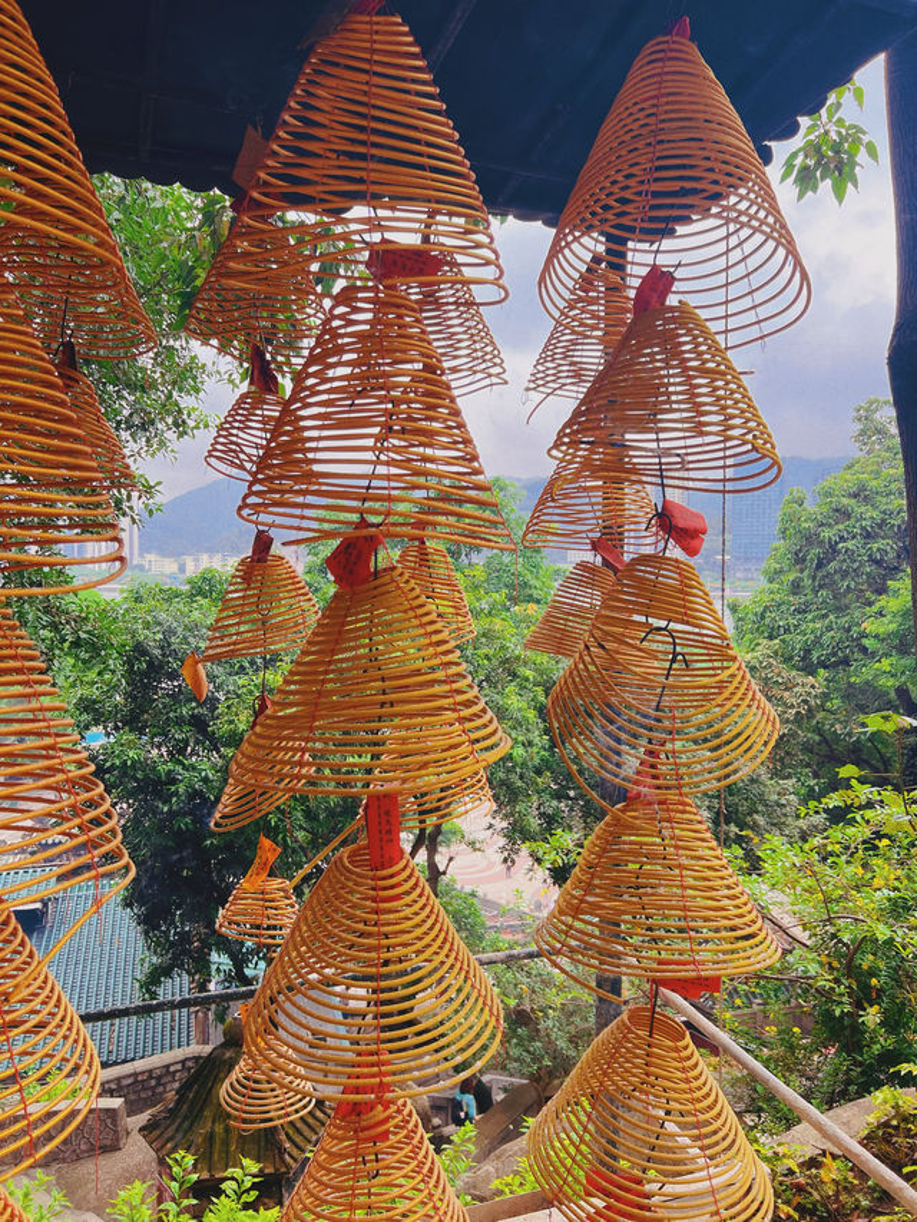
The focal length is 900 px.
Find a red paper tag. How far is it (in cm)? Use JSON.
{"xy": [383, 830], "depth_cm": 143.3}
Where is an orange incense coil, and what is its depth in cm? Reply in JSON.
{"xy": [679, 202], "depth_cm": 145.4}
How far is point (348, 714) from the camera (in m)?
1.330
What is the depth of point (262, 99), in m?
1.691
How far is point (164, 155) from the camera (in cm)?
181.2
